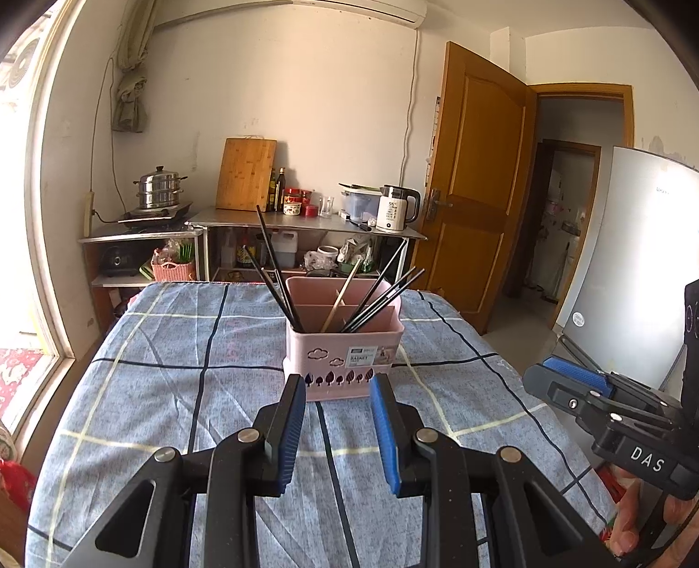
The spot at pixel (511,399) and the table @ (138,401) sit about 58 cm from each other.
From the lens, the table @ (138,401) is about 27 cm away.
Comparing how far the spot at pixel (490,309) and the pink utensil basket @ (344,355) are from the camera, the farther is the spot at pixel (490,309).
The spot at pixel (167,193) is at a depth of 117 cm.
